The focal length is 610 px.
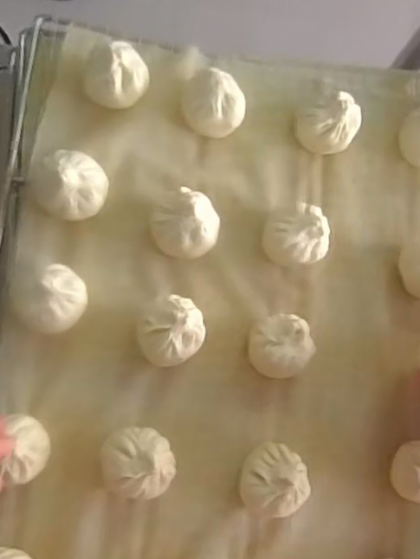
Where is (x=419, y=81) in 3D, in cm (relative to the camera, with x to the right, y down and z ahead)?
(20.6, -19.1, 60.5)

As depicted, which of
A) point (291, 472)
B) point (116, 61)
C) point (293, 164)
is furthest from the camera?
point (293, 164)

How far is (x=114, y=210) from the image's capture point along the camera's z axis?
509 millimetres

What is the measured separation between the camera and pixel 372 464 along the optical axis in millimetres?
498

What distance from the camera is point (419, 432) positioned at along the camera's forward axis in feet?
1.658

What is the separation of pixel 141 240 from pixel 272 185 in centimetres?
12.5

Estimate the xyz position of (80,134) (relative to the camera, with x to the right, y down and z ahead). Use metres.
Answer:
(-0.104, -0.116, 0.514)

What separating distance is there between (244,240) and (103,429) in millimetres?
195

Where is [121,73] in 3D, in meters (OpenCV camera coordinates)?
(-0.068, -0.159, 0.495)

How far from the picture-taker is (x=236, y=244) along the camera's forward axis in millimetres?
522

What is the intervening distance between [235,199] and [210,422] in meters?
0.191

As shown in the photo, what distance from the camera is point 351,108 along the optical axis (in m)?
0.517

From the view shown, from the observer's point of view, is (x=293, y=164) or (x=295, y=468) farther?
(x=293, y=164)

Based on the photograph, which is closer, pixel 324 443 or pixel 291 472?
pixel 291 472

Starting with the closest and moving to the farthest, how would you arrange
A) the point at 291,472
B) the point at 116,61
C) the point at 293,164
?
the point at 291,472 → the point at 116,61 → the point at 293,164

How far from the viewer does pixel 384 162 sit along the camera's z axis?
1.845 feet

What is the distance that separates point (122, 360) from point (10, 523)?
14.6 cm

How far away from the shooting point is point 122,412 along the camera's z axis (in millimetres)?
477

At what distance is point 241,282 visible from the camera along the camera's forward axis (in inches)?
20.38

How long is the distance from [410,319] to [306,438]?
139 millimetres

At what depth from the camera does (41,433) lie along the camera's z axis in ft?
1.459

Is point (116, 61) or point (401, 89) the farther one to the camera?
point (401, 89)

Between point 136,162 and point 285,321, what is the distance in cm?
18.1
